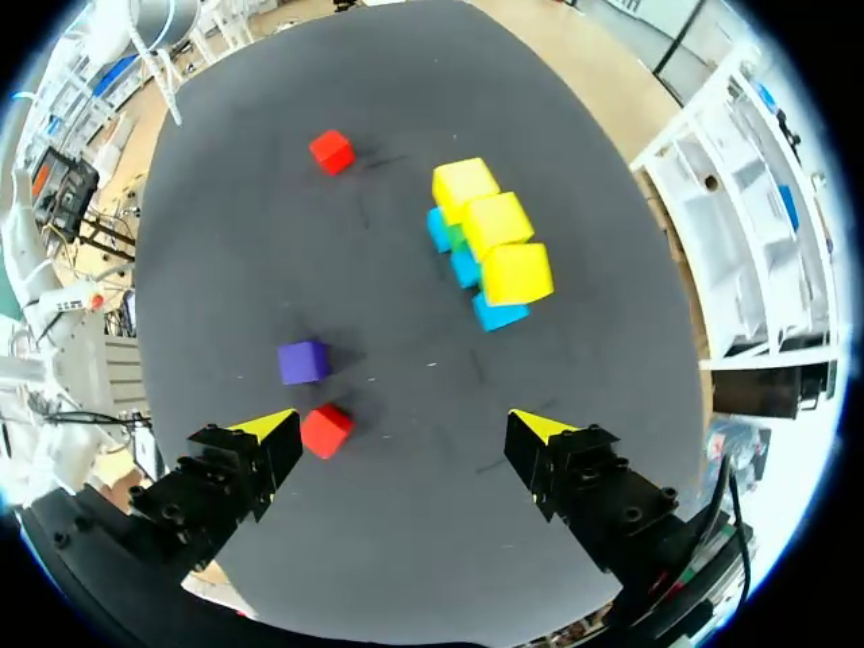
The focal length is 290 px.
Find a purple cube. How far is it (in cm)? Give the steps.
Pixel: (304, 362)
Edge pixels: (302, 340), (308, 382)
Span in the image = √((308 - 302)² + (382 - 340)²) = 42 px
True span ≈ 3.1 cm
Distance from the camera = focal length · true span / span in the image = 290 · 3.1 / 42 = 21.4 cm
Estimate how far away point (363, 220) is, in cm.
24.5
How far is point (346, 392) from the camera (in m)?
0.224
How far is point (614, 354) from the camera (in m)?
0.219
